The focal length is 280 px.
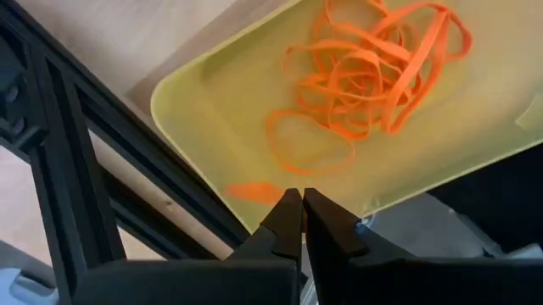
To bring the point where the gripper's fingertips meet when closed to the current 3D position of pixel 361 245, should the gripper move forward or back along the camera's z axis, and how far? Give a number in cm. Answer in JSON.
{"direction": "back", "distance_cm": 4.7}

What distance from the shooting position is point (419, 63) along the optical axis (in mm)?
169

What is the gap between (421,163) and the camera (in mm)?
235

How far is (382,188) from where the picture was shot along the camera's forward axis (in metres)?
0.235

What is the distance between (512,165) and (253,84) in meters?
0.244

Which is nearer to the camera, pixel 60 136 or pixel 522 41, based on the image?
pixel 60 136

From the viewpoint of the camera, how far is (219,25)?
0.567 feet

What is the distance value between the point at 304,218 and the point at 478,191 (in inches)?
9.98

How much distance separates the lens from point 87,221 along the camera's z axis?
0.130 metres

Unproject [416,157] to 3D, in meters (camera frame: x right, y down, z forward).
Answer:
(0.121, 0.002, 0.233)

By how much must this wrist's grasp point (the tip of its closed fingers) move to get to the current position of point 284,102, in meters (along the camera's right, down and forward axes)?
(-0.002, -0.058, 0.092)

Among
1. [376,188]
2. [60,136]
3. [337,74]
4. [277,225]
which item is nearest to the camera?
[277,225]

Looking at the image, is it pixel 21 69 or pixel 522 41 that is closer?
pixel 21 69

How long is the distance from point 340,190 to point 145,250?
198 millimetres

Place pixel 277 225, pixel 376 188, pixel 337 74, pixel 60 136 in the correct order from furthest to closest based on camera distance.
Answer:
pixel 376 188 → pixel 337 74 → pixel 60 136 → pixel 277 225

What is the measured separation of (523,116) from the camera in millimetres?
214

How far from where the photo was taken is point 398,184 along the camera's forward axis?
0.762 ft

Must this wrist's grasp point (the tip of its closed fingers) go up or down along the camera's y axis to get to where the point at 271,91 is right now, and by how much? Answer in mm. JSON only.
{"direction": "up", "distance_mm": 65}

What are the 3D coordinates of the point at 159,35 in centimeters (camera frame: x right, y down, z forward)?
(-7.2, -7.6, 17.4)

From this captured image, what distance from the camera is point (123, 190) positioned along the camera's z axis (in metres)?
0.227

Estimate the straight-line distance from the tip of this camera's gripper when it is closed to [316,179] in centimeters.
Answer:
13.4

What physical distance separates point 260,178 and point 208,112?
0.071 metres

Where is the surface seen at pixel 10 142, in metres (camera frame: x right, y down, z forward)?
(-0.131, -0.006, 0.135)

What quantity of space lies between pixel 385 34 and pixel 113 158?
0.217m

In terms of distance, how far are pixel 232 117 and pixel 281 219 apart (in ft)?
0.463

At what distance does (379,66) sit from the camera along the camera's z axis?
0.551ft
